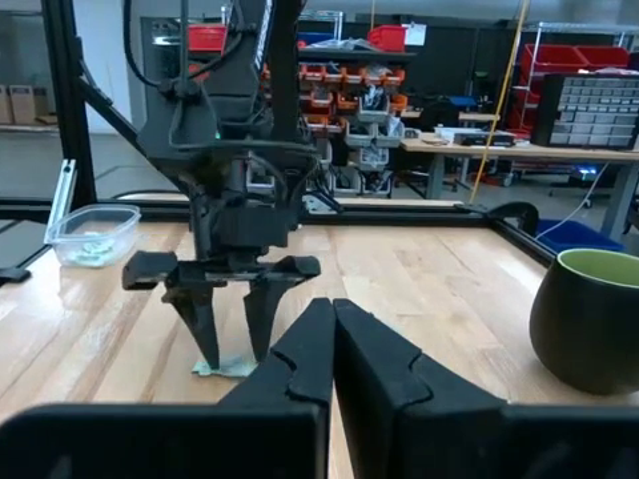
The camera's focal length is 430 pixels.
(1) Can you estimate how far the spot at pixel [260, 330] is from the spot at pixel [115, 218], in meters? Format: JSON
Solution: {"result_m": 0.393}
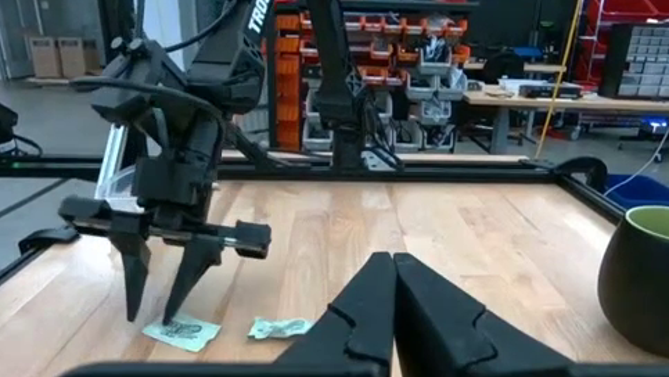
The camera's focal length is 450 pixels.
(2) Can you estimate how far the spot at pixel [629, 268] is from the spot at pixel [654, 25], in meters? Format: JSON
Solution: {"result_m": 2.354}
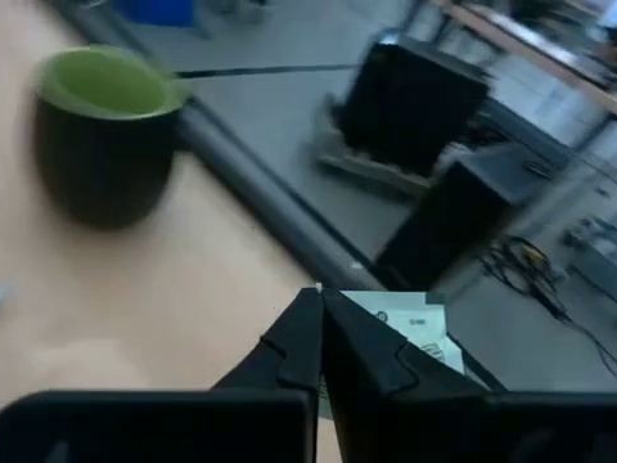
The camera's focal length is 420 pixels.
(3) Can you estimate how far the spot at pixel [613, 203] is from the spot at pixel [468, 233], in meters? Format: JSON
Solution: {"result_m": 1.672}
